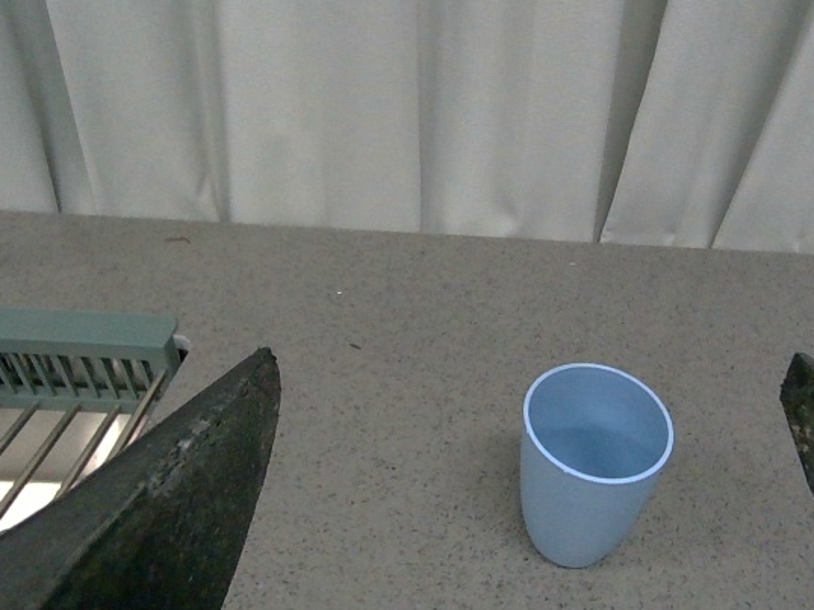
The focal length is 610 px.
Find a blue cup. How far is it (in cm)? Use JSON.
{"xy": [598, 432], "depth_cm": 36.9}
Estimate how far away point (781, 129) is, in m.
0.58
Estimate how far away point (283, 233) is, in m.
0.65
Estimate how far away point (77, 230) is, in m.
0.63
